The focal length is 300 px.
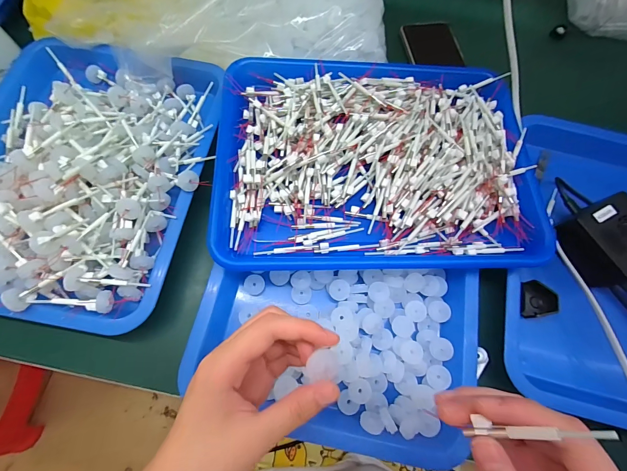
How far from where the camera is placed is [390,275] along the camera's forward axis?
31.3 centimetres

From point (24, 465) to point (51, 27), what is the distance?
3.939 ft

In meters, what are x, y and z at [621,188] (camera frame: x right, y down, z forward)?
(0.406, -0.061, 0.400)

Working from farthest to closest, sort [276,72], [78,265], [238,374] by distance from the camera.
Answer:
1. [276,72]
2. [78,265]
3. [238,374]

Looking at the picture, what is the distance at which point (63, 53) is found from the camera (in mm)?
373

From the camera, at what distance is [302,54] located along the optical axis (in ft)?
1.186

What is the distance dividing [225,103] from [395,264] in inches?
9.73

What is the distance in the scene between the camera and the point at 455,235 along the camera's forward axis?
29.8 centimetres

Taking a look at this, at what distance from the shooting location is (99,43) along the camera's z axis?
380mm

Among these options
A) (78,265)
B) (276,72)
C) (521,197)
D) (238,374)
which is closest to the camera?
(238,374)

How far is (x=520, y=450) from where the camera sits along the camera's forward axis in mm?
182

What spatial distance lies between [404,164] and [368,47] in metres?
0.161

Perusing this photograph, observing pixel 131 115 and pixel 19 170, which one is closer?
pixel 19 170

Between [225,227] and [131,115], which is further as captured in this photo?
[131,115]

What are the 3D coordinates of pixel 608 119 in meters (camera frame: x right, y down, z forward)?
(0.576, -0.226, 0.593)

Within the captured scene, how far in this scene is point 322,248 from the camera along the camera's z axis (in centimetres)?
30.0

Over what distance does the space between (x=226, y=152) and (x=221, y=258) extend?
0.365 ft

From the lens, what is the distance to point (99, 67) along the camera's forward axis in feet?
1.283

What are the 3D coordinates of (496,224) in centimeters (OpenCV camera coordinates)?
(18.8, -1.1, 31.1)

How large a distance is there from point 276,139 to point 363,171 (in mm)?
99

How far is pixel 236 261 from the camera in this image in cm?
29.0

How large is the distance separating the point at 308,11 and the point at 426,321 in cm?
36.5

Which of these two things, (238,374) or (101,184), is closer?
(238,374)
